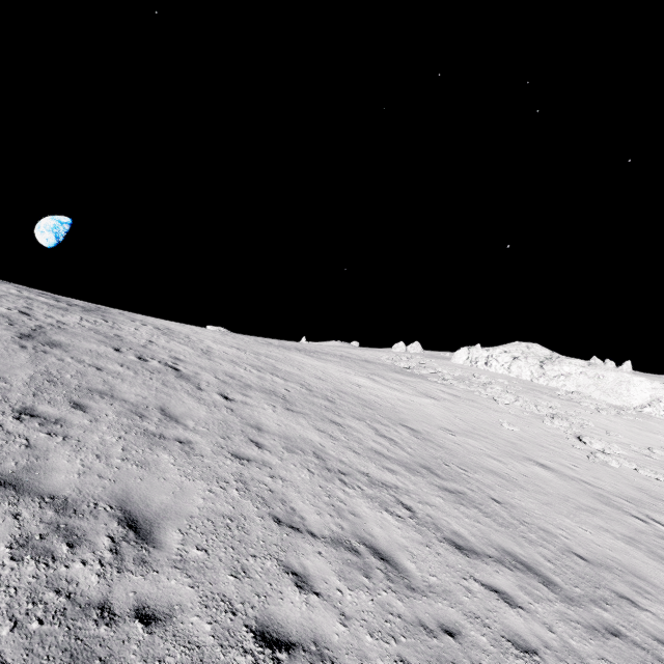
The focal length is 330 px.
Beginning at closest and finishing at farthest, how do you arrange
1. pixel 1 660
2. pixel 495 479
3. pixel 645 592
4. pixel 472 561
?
pixel 1 660 → pixel 472 561 → pixel 645 592 → pixel 495 479

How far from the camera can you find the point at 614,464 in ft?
60.5

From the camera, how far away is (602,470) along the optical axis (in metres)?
17.4

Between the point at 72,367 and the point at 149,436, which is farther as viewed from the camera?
the point at 72,367

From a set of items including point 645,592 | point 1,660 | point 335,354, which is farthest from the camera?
point 335,354

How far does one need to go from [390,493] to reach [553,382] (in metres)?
35.2

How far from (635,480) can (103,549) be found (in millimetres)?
23189

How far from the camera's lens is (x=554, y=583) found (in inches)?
286

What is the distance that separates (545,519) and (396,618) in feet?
27.4

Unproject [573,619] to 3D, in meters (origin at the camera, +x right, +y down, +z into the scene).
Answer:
(4.54, 5.42, 6.25)

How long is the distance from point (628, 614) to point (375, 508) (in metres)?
5.75

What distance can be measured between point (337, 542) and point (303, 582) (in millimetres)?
1354

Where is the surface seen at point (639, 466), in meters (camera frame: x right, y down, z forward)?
(17.27, 7.54, 18.64)

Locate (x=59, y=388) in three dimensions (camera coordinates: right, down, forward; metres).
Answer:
(-6.36, 1.32, 7.75)

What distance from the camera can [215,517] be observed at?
533 centimetres

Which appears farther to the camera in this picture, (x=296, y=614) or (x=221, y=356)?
(x=221, y=356)

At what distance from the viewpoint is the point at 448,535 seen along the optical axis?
24.9ft

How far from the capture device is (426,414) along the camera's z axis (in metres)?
19.1

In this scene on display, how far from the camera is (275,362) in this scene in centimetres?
2220

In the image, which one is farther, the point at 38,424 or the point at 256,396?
the point at 256,396

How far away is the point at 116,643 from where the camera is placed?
310 centimetres

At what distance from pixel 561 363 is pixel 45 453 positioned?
43.4 meters

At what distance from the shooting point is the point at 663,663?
598cm
